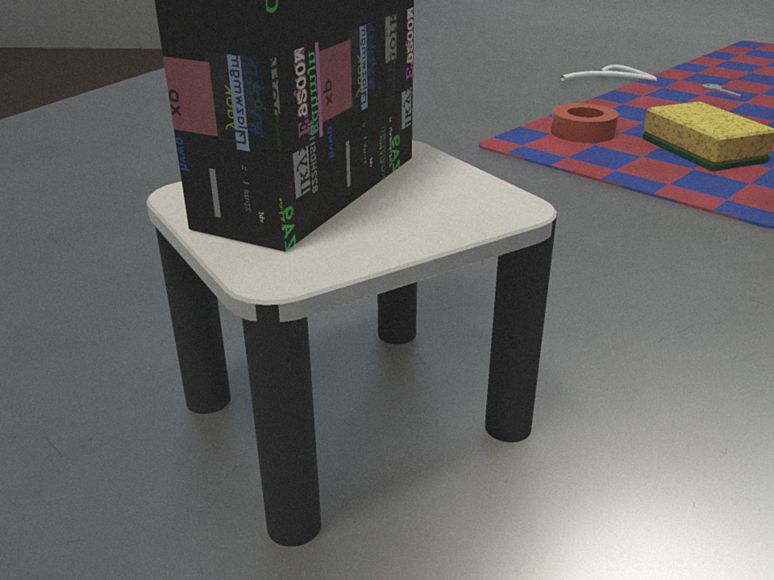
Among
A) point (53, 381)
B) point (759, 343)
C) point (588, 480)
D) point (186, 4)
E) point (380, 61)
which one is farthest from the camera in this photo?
point (759, 343)

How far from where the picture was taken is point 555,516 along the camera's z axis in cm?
28.0

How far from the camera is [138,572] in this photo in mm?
259

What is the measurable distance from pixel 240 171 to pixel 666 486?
0.665 feet

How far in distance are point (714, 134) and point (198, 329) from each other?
1.477 feet

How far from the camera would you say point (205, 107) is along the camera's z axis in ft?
0.761

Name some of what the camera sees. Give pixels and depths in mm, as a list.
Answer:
- sponge (709, 135): 583 mm

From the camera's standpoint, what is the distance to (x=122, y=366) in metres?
0.366

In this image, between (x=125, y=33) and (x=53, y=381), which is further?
(x=125, y=33)

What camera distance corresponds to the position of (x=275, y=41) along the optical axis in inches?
8.42

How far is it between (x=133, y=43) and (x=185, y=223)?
4.234m

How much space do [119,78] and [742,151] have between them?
11.182 feet

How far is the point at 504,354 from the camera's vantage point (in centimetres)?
29.6

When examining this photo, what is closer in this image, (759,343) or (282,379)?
(282,379)

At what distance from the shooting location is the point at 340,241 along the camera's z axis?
25.3cm

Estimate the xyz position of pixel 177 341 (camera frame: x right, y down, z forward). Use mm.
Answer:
(-89, 22, 318)

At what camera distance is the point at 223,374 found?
33.1cm

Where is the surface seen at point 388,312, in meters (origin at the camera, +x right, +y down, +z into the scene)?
(0.001, 0.011, 0.373)
